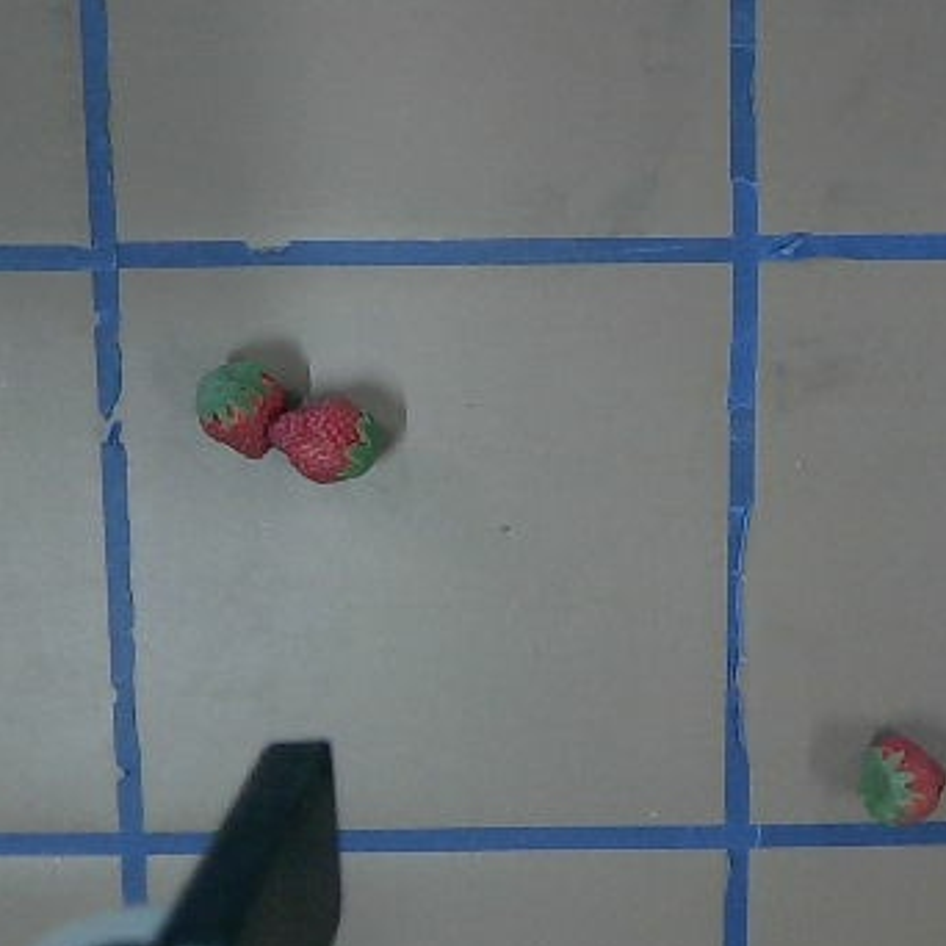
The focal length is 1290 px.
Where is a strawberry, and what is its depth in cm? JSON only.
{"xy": [330, 438], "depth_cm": 46.6}
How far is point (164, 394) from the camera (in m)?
0.492
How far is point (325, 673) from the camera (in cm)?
50.7
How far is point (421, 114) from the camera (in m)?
0.481
